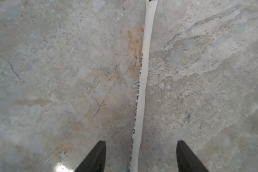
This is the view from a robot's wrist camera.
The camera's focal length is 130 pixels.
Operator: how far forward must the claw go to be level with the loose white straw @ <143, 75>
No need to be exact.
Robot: Roughly 2in ahead of the tips.
